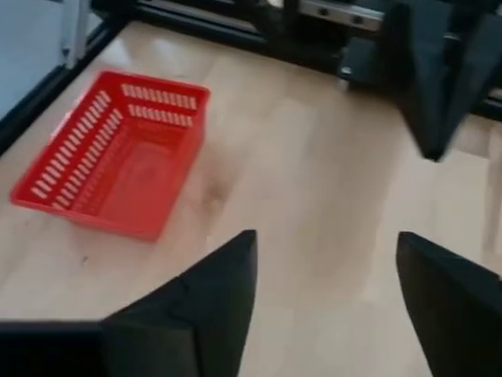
1. Relative to the gripper, how far over to the left or right is the red basket at 105,176?
7.8 inches left.
2. How far forward must the end effector still travel before its fingertips come level with the red basket at 105,176?
9.5 inches.
